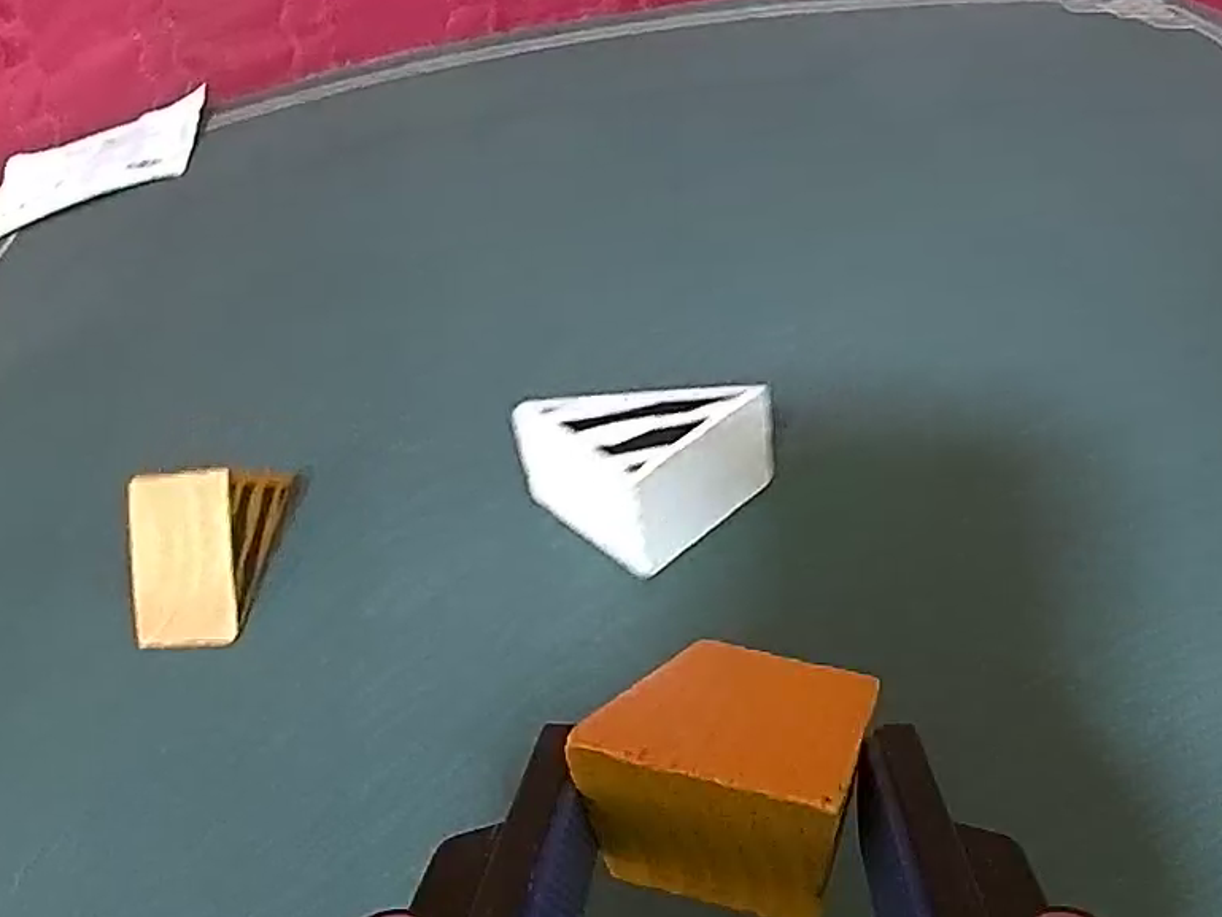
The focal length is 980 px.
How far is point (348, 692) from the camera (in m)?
0.198
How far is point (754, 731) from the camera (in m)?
0.107
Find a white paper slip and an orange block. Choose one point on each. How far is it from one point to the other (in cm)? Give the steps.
White paper slip: pixel (143, 150), depth ~ 44.5 cm
Orange block: pixel (717, 773), depth ~ 9.6 cm
Difference across the image ~ 39.3 cm
Depth difference = 44.5 - 9.6 = 34.9 cm
Straight-line distance = sqrt(difference across the image**2 + depth difference**2) = sqrt(39.3**2 + 34.9**2) = 52.6 cm
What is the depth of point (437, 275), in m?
0.321
